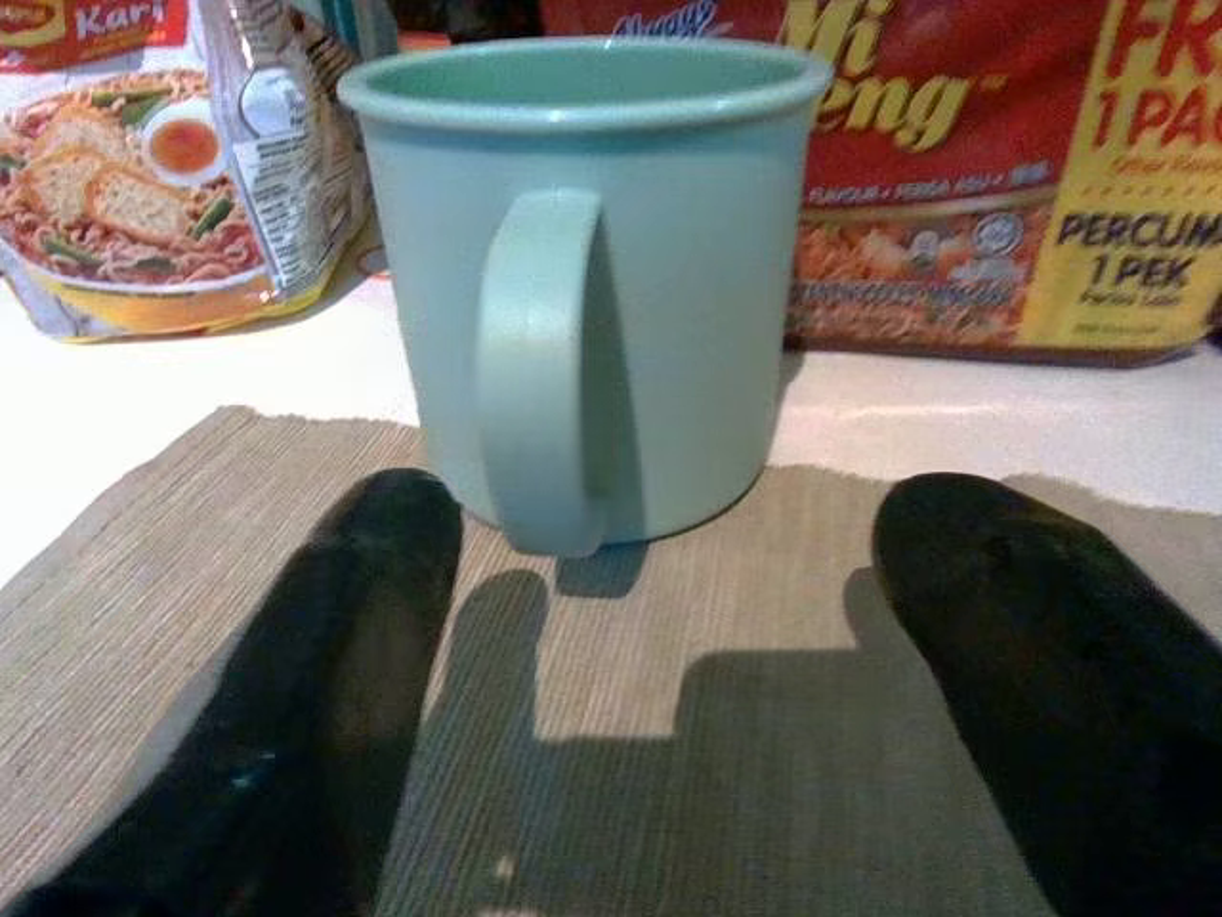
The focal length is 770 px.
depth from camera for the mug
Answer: Around 3.9 inches.
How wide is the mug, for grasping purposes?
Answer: Around 2.6 inches.
